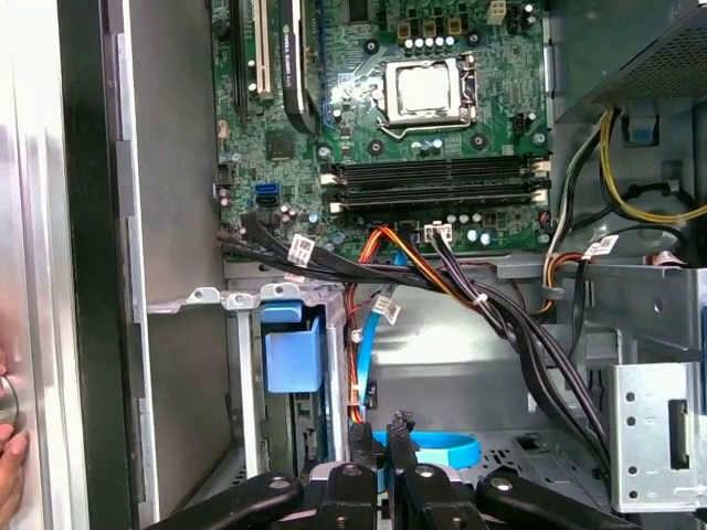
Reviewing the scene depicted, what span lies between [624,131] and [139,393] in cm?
35.6

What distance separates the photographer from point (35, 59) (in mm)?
359

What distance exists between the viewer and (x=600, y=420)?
8.44 inches

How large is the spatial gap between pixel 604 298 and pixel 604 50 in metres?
0.142

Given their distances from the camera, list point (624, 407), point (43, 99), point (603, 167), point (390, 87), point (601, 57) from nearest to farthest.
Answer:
1. point (624, 407)
2. point (601, 57)
3. point (603, 167)
4. point (390, 87)
5. point (43, 99)

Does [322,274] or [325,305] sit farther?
[322,274]

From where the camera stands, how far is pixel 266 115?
32.8 cm

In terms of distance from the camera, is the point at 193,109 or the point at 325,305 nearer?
the point at 325,305

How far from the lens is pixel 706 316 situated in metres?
0.170

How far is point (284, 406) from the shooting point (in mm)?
194

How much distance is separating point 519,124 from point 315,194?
154 millimetres

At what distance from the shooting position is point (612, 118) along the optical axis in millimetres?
298

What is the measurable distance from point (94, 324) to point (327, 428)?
4.33 inches

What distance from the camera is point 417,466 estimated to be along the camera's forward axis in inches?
4.61

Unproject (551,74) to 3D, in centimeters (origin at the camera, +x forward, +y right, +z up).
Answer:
(31.8, 14.5, 14.3)

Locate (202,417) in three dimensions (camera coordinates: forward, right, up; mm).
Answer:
(285, -99, -97)

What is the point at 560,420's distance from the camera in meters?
0.212

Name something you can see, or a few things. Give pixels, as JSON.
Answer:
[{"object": "blue data cable", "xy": [436, 447]}]
